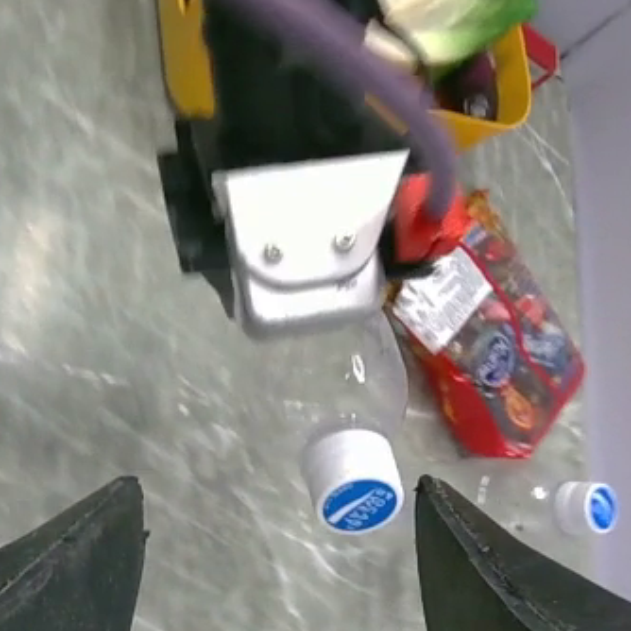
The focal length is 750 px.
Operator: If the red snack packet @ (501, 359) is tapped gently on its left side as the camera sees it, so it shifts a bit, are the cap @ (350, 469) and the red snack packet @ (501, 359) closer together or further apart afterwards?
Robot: Further apart
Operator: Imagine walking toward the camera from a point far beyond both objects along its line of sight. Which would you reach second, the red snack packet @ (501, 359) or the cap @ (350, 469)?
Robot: The cap
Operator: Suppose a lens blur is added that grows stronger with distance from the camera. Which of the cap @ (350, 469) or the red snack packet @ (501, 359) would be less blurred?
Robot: The cap
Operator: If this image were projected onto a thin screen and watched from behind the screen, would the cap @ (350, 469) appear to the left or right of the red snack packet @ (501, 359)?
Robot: Right
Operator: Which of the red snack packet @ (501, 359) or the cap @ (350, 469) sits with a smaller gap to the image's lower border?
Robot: The cap
